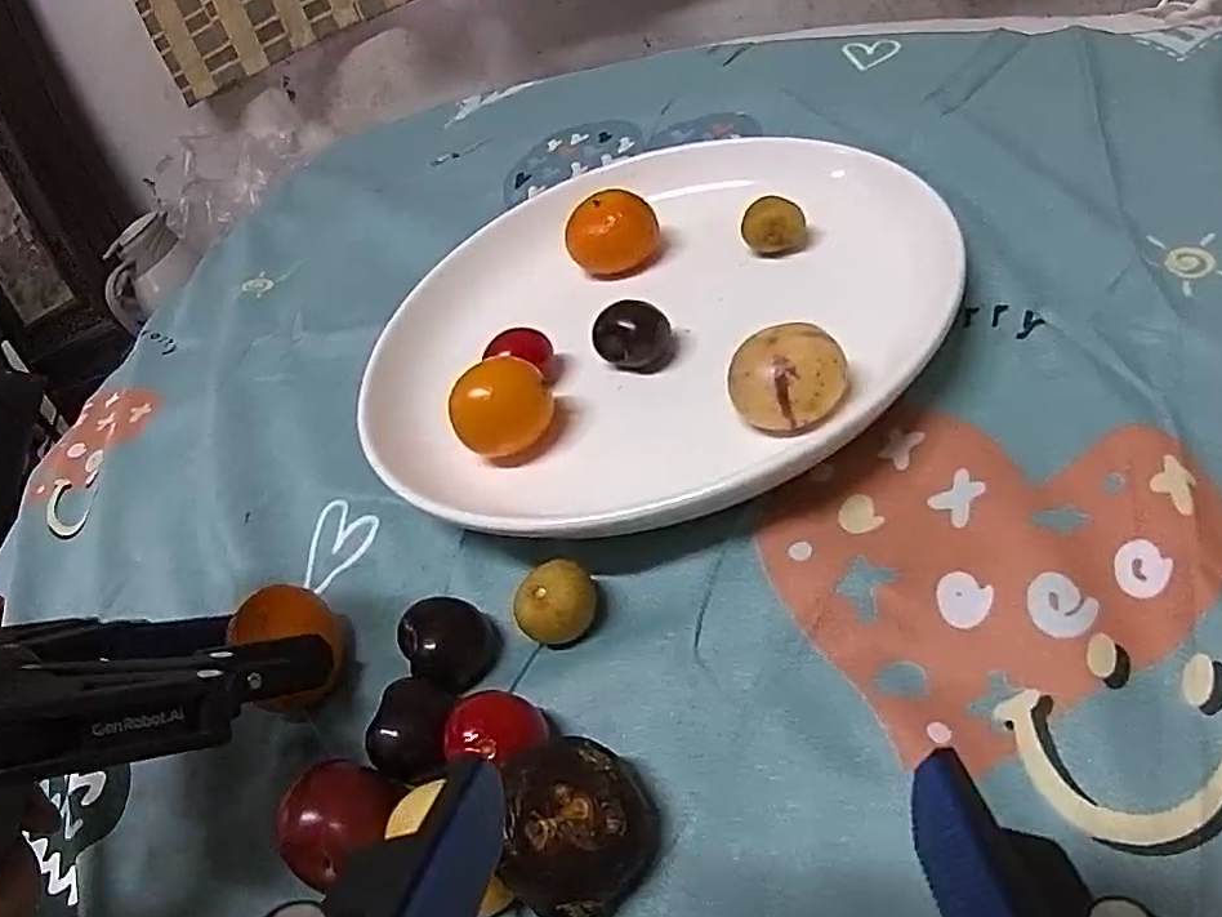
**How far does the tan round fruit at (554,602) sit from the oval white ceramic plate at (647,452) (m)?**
approx. 0.074 m

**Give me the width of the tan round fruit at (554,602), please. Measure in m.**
approx. 0.027 m

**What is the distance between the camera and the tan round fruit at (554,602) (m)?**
approx. 0.240 m

